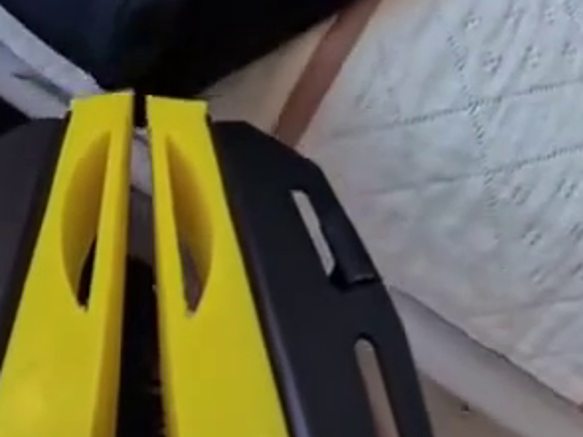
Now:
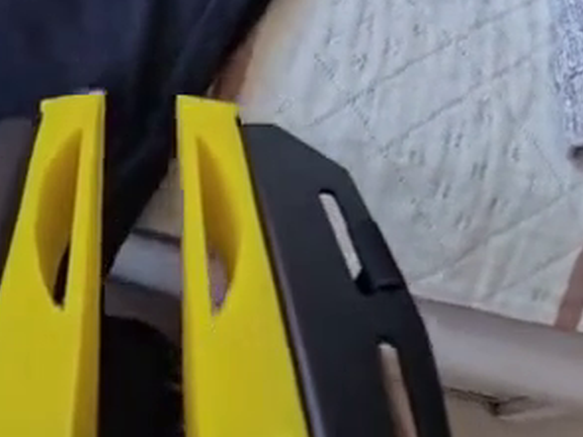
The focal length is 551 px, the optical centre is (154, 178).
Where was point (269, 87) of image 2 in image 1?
[385, 57]
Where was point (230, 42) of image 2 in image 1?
out of view
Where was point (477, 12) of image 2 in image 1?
out of view
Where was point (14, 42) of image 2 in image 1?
out of view
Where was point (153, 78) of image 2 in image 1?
[253, 8]
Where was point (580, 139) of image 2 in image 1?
out of view
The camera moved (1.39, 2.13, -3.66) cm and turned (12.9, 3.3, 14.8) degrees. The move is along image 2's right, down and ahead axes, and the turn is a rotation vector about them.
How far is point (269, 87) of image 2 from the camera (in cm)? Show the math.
In image 1: (385, 57)
Lens distortion: too large to triangulate
Depth by eye: about 23.7 cm
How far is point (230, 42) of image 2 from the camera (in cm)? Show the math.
In image 1: out of view, so can't triangulate
Depth by eye: about 24.5 cm
